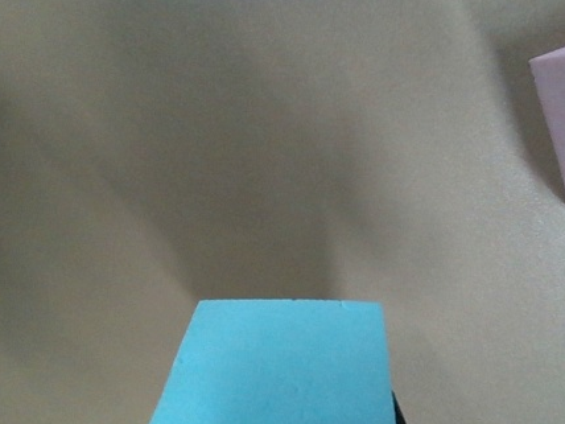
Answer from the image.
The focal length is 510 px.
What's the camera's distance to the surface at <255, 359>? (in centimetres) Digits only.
13.5
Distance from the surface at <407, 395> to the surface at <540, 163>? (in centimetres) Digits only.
11.9
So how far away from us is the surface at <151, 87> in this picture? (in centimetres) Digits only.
22.6
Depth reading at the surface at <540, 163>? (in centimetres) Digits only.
18.9
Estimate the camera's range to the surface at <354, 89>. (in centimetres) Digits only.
20.2
